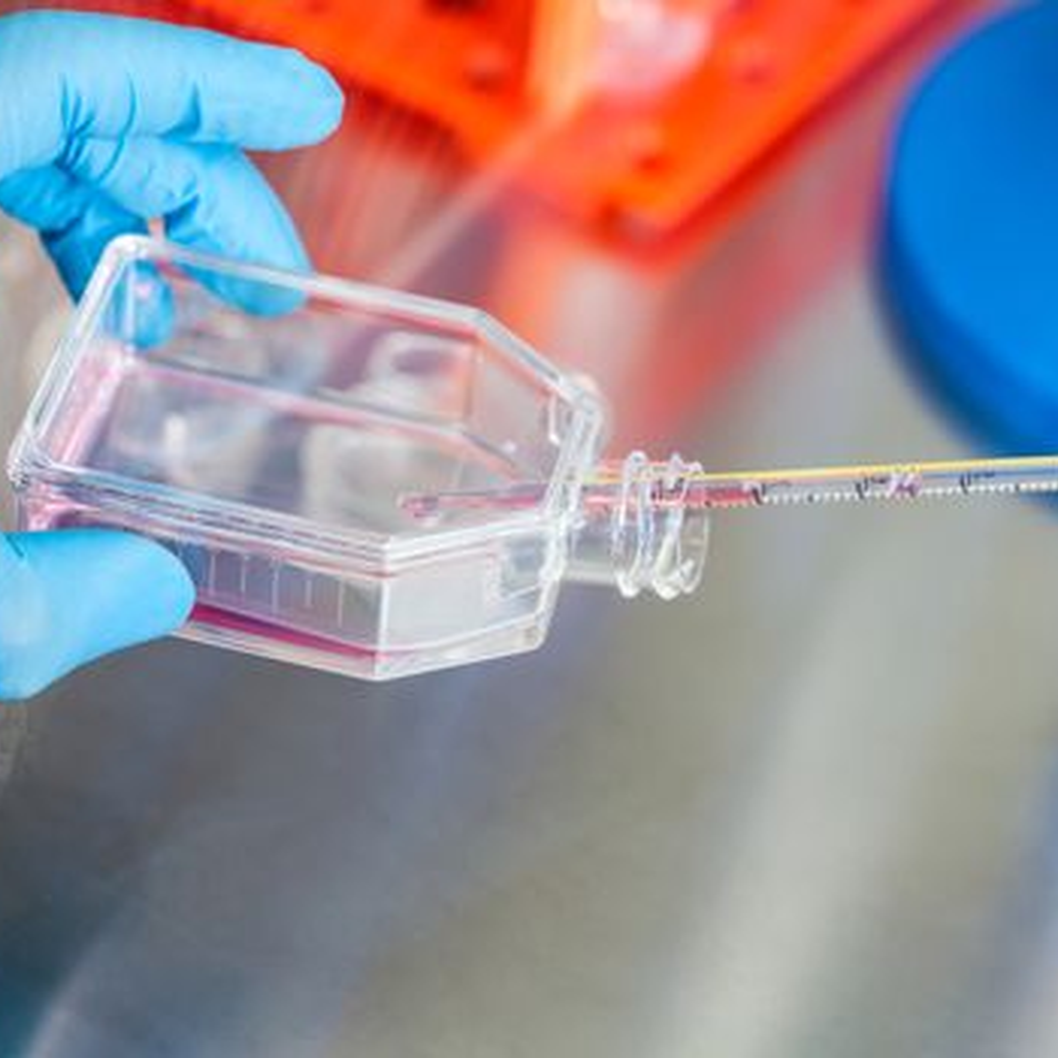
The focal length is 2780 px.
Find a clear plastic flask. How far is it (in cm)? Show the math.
Location: (337, 467)
Edge pixels: (46, 382), (699, 569)
Apparent size = √((699 - 46)² + (569 - 382)²) = 679 px
Actual size ≈ 8.6 cm
Distance from the camera = focal length × actual size / apparent size = 2780 × 8.6 / 679 = 35.2 cm
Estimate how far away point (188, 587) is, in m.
0.325
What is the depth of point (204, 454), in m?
0.364
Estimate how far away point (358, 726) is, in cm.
35.7
